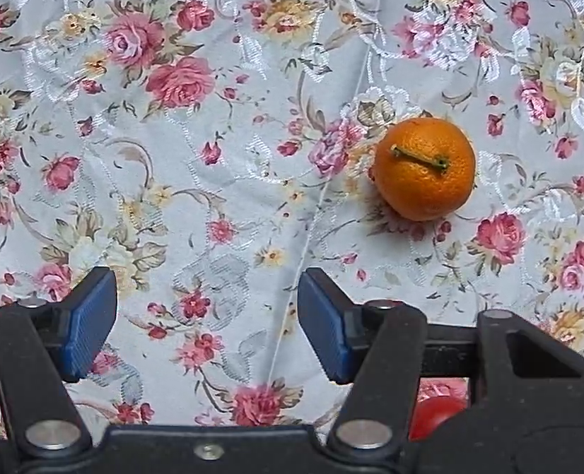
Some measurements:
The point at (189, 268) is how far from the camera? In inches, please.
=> It's 8.4 inches away.
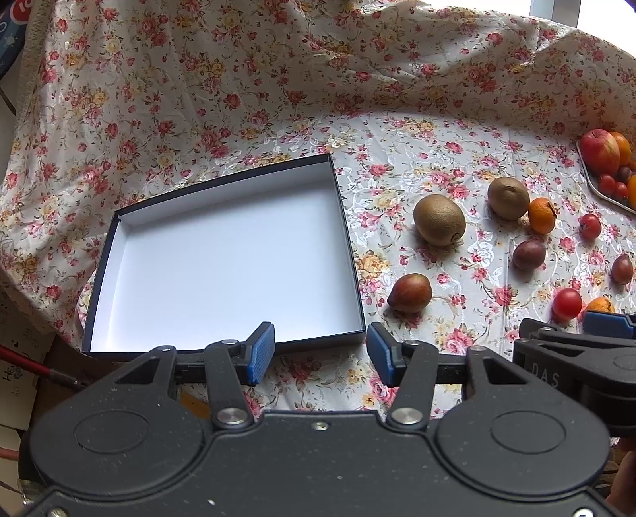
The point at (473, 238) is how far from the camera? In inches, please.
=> It's 11.7 inches away.
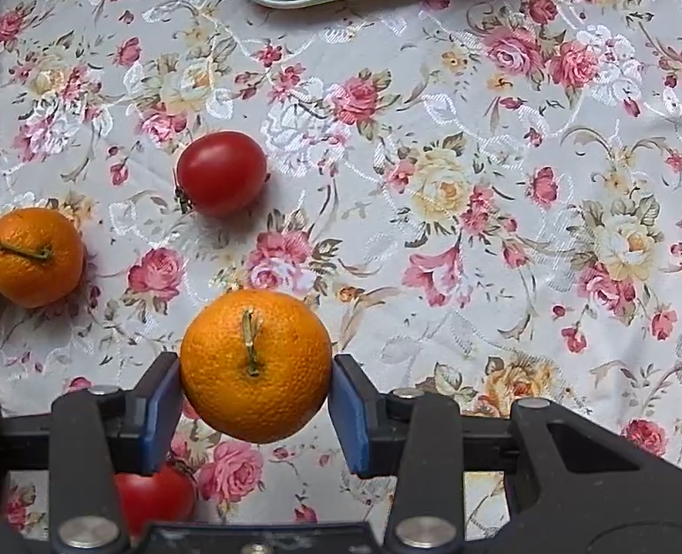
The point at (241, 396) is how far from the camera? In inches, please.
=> It's 4.7 inches away.
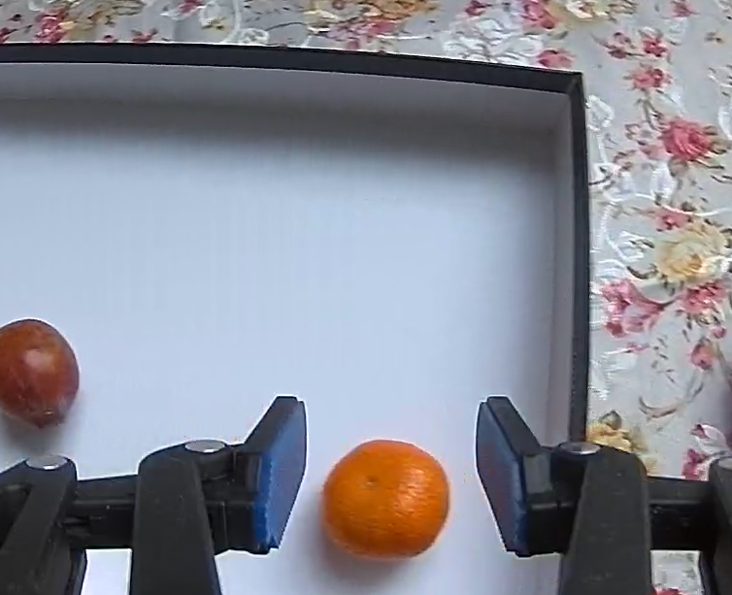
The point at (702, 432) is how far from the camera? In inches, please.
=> It's 9.7 inches away.
